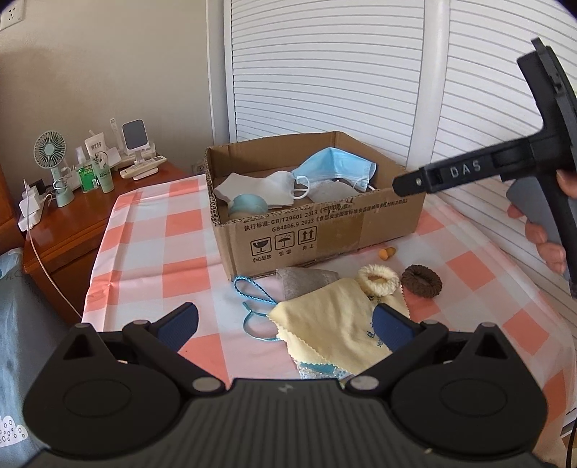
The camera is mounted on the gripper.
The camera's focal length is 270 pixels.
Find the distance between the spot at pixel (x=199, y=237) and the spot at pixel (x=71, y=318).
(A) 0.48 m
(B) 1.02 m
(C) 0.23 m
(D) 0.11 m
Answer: (A)
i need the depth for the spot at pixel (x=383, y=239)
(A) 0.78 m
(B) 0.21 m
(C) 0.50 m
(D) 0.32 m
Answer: (D)
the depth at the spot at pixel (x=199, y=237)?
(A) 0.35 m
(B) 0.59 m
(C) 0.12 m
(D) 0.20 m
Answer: (A)
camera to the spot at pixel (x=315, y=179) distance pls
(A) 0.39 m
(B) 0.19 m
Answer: (A)
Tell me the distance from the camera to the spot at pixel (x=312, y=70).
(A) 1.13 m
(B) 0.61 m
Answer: (B)
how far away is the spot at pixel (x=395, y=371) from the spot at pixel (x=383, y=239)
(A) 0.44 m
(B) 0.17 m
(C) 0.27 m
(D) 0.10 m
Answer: (C)
